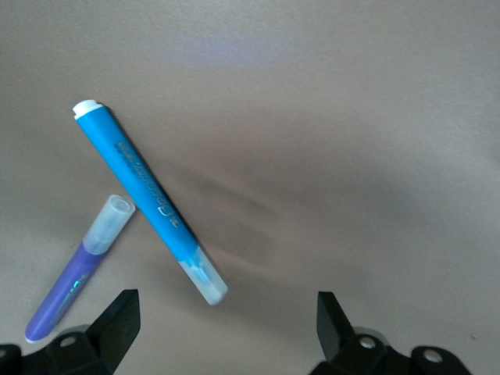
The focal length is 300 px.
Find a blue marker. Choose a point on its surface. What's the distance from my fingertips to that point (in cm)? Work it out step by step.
Where the fingertips would meet: at (232, 298), depth: about 16.4 cm
Blue marker: at (94, 119), depth: about 14.4 cm
Forward = object depth - fingertip depth = 14.4 - 16.4 = -2.0 cm
Right of the fingertips: about -6.5 cm
Down from the fingertips: about -9.3 cm
Straight-line distance = sqrt(forward^2 + right^2 + down^2) = sqrt((-2.0)^2 + (-6.5)^2 + (-9.3)^2) = 11.5 cm
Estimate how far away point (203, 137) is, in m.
0.158
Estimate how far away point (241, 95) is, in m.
0.149
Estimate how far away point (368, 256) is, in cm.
17.9
